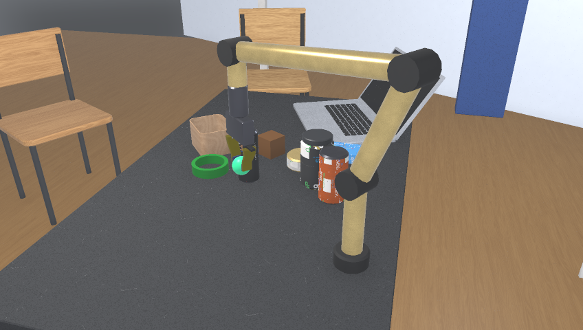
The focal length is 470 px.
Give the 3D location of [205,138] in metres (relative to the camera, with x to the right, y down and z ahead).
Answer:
(-0.231, -0.071, 1.277)

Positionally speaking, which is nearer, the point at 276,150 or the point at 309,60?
the point at 309,60

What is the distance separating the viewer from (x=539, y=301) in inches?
73.66

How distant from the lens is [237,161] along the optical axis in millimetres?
1056

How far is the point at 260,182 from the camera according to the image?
1181 millimetres

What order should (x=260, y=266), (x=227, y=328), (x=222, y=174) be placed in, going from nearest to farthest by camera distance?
(x=227, y=328)
(x=260, y=266)
(x=222, y=174)

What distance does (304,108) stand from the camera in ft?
5.290

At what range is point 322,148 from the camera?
42.98 inches

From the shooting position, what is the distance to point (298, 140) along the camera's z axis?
140.5 cm

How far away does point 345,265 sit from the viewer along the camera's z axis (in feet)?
2.837

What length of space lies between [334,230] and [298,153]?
31.0cm

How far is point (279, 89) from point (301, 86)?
134 millimetres

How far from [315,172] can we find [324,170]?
0.220ft

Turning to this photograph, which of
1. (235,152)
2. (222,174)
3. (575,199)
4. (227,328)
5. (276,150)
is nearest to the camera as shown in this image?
(227,328)

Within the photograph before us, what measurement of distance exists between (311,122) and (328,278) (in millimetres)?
726

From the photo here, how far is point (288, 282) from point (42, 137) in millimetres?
1770

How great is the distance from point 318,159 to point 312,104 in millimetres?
574

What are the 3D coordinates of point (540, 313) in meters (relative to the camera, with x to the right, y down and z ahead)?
(0.952, 0.570, 1.812)

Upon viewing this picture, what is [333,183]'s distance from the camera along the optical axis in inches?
41.68

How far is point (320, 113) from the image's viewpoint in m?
1.566

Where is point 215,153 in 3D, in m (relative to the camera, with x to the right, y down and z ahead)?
(-0.210, -0.031, 1.308)

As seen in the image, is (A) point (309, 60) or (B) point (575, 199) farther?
(B) point (575, 199)

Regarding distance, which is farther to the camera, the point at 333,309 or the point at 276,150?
the point at 276,150
